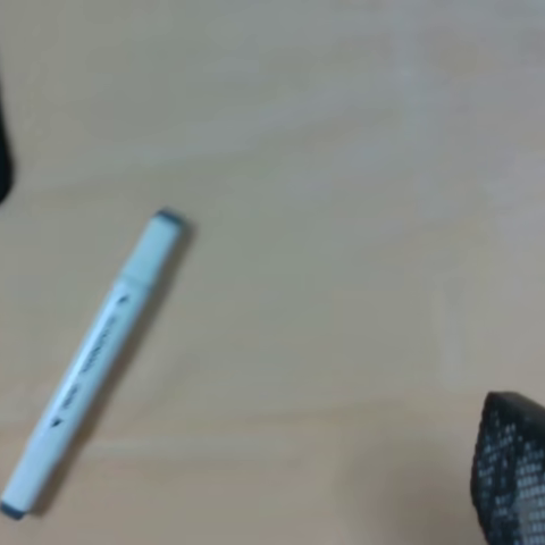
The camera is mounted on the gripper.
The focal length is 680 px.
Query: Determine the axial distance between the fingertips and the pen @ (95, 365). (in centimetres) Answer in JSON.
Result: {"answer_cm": 16.1}
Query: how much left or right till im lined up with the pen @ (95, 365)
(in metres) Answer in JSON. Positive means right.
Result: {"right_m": -0.042}
